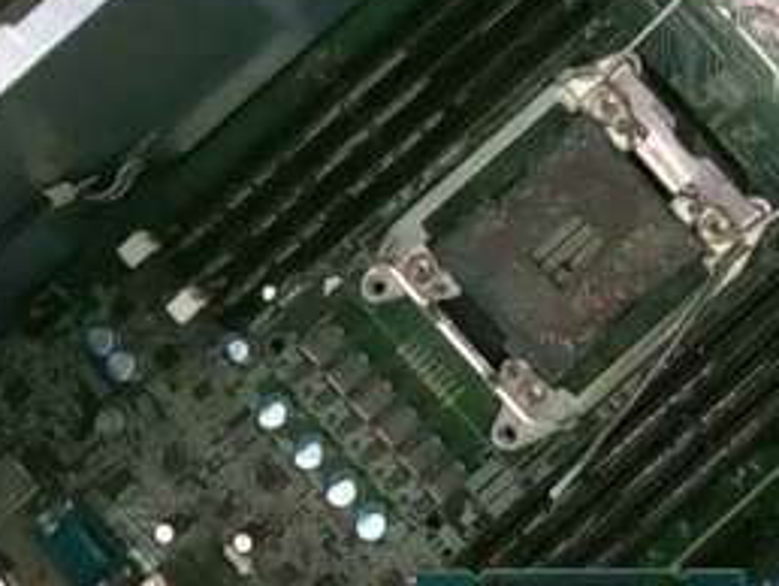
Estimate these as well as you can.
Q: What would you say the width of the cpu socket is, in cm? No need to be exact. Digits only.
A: 9
